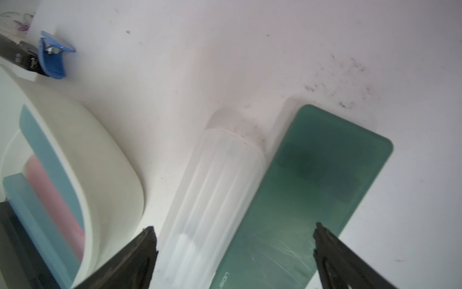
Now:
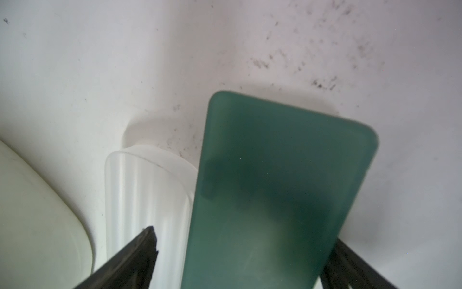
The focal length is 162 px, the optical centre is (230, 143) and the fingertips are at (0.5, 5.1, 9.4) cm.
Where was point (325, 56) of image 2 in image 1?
[348, 90]
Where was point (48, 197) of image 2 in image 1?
[121, 158]
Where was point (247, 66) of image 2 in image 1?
[301, 88]
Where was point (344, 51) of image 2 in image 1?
[359, 89]
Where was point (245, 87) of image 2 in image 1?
[297, 100]
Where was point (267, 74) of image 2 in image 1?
[313, 95]
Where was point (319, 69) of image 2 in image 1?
[344, 97]
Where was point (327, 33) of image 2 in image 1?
[350, 78]
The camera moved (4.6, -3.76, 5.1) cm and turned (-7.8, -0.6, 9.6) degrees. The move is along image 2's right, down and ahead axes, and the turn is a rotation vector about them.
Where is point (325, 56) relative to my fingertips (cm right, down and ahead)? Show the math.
In image 1: (348, 90)
Lens distortion: small
Without the rotation = (348, 90) rotated by (7.8, 0.6, -9.6) degrees = (345, 43)
Shift in x = 345 - 325 = 20 px
Pixels from centre = 345 - 230 = 115 px
Depth = (focal length × move right - pixels from centre × move ahead) / shift = (162 × 4.6 - 115 × 5.1) / 20 = (745.2 - 586.5) / 20 = 158.7 / 20 = 7.9 cm
Right of the camera ≈ 4.7 cm
Down from the camera ≈ -4.0 cm
From the fingertips = (right, down, depth) - fingertips = (4.7, -4.0, 7.9) - (0.5, 5.1, 9.4) = (4.2, -9.1, -1.5) cm
If I closed now, would that point be between the fingertips? no
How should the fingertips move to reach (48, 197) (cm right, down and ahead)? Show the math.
In image 1: (121, 158)
Lens distortion: small
Without the rotation = (121, 158) rotated by (7.8, 0.6, -9.6) degrees = (127, 153)
Shift in x = 127 - 48 = 79 px
Pixels from centre = 127 - 230 = -103 px
Depth = (focal length × move right - pixels from centre × move ahead) / shift = (162 × 4.6 - (-103) × 5.1) / 79 = (745.2 - (-525.3)) / 79 = 1270.5 / 79 = 16.1 cm
Right of the camera ≈ -18.2 cm
Down from the camera ≈ 5.0 cm
From the fingertips = (right, down, depth) - fingertips = (-18.2, 5.0, 16.1) - (0.5, 5.1, 9.4) = (-18.7, -0.1, 6.7) cm
If I closed now, would that point be between the fingertips? no
